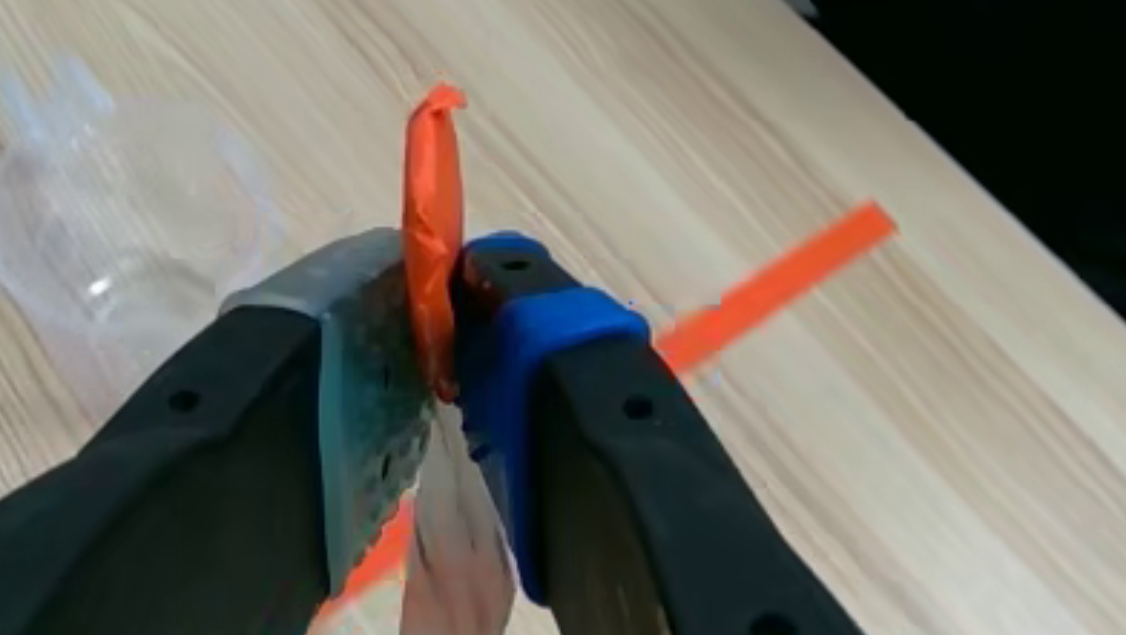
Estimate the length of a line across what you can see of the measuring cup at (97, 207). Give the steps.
Real size ≈ 9.7 cm
Edges: (5, 292), (205, 110)
Size in pixels = √((205 - 5)² + (292 - 110)²) = 270 px
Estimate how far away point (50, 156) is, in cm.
39.6
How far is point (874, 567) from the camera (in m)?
0.452
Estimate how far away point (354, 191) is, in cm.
49.8
